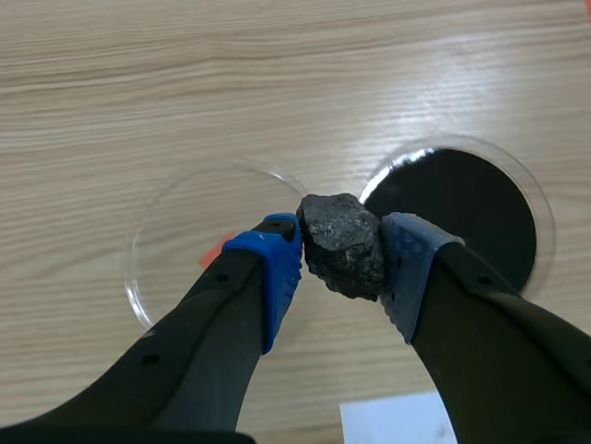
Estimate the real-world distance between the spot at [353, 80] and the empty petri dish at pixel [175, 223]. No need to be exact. 114 mm.
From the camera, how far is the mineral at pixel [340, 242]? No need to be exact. 138 mm.
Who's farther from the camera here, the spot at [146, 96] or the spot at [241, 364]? The spot at [146, 96].
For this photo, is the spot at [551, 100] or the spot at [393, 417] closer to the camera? The spot at [393, 417].
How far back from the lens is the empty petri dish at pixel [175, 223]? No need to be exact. 202 mm.
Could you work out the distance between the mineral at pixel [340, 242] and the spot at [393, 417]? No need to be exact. 91 mm.
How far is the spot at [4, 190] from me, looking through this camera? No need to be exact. 209 mm.
